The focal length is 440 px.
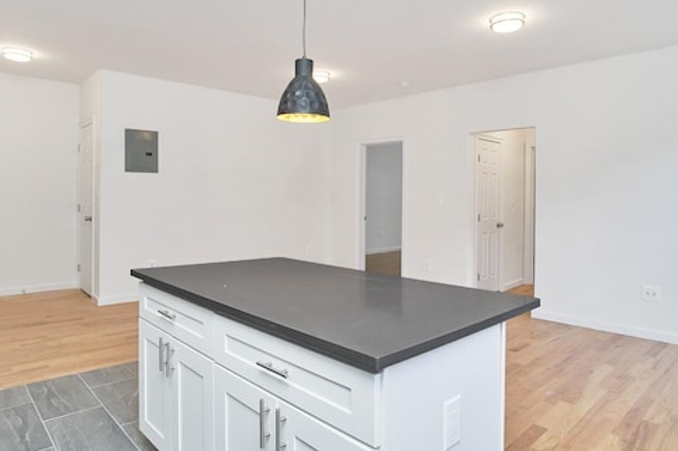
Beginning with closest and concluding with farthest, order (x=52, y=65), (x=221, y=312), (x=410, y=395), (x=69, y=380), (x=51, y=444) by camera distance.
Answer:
(x=410, y=395)
(x=221, y=312)
(x=51, y=444)
(x=69, y=380)
(x=52, y=65)

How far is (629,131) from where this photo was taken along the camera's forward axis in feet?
12.7

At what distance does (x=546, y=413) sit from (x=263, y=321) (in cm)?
199

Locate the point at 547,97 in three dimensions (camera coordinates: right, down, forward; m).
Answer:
(2.03, -1.26, 4.34)

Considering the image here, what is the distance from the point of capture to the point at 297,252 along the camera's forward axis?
20.8 feet

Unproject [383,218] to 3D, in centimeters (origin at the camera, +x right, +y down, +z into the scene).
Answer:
(91, -16, 934)

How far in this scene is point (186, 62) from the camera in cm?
416

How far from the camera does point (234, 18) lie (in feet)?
10.1

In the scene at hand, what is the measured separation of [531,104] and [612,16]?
4.72 ft

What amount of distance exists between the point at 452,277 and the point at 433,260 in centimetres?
30

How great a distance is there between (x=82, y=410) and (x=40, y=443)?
0.31 metres

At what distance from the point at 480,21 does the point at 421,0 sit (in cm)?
60

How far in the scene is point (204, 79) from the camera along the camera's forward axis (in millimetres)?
4814

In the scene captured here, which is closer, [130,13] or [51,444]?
[51,444]

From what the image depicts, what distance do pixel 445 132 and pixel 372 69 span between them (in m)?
1.31

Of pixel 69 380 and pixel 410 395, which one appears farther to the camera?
pixel 69 380

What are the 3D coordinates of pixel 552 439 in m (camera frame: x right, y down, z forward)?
(1.06, 1.06, 2.33)

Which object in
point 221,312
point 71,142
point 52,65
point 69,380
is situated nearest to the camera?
point 221,312

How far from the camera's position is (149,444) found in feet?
7.16

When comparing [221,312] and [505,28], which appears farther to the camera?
[505,28]

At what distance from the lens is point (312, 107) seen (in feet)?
6.90

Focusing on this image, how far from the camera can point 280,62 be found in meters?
4.15

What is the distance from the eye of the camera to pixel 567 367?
10.7 feet
